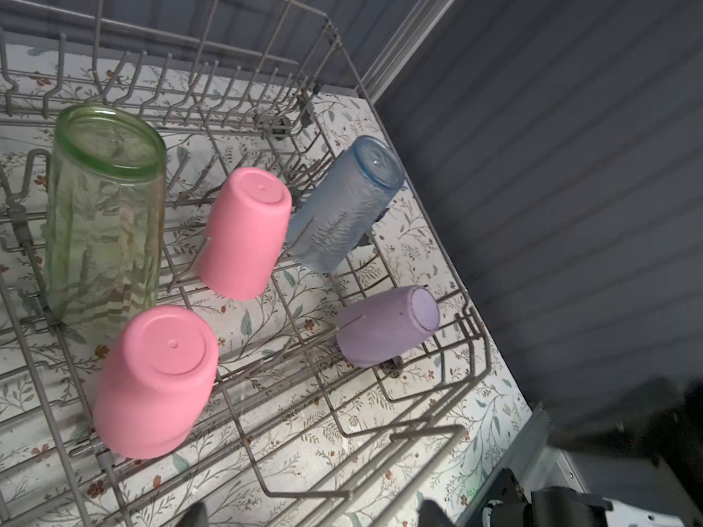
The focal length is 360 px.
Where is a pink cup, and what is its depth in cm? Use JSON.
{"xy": [157, 375], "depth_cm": 21.1}
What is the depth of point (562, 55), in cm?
56.5
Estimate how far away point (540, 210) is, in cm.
64.1
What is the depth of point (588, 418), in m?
0.238
